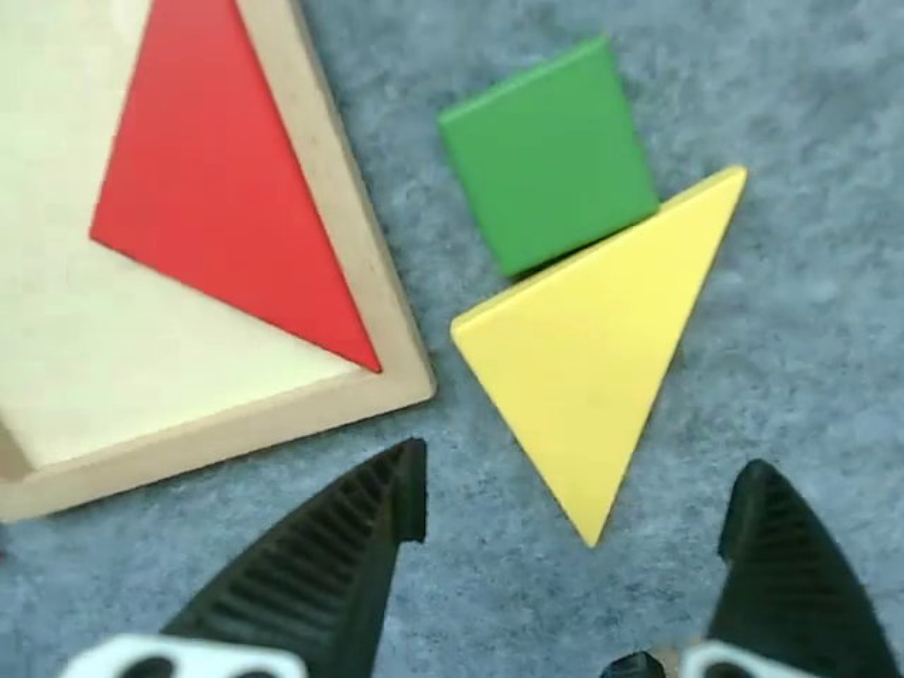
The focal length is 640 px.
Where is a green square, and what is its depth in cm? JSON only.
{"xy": [550, 149], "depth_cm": 12.4}
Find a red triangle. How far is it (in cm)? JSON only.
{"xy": [212, 182], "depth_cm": 13.0}
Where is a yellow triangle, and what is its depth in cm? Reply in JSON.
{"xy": [593, 353], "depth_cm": 14.0}
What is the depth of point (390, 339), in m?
0.144
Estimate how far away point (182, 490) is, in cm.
17.1
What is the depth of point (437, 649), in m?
0.187
